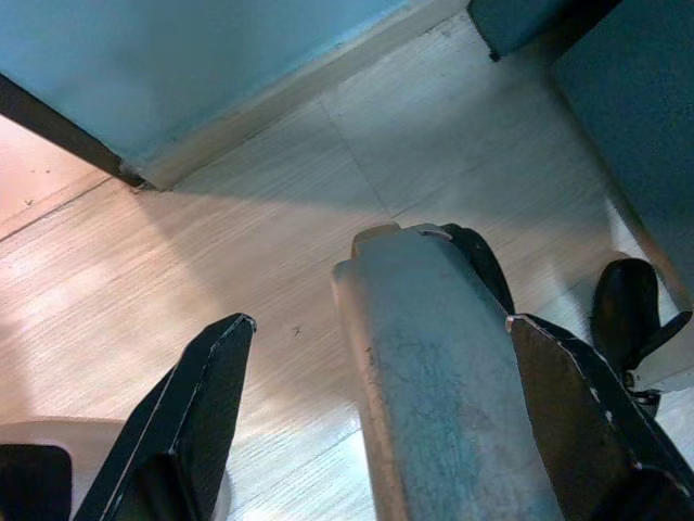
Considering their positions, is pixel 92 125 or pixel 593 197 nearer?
pixel 92 125

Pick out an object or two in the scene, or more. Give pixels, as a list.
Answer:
- grey post [434,380]

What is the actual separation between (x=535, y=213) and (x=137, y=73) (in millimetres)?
471

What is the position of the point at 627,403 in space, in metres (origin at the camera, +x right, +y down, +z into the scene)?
(0.047, 0.025, 0.074)

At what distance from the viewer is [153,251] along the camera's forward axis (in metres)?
0.58

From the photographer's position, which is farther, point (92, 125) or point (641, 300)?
point (641, 300)

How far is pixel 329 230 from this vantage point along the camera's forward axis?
1.854ft

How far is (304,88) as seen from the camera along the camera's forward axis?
56.3cm

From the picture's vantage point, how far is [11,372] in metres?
0.54

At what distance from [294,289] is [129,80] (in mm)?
287

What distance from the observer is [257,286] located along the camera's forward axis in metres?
0.55

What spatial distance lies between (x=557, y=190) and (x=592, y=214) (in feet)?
0.18

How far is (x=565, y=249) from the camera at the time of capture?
21.80 inches

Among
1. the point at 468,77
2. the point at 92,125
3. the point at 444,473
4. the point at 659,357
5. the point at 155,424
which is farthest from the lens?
the point at 468,77

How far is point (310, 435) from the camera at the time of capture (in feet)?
1.76

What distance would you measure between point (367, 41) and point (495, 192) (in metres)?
0.25

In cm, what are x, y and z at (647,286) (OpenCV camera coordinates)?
(36.9, 3.6, 54.1)

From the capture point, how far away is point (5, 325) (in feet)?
1.80
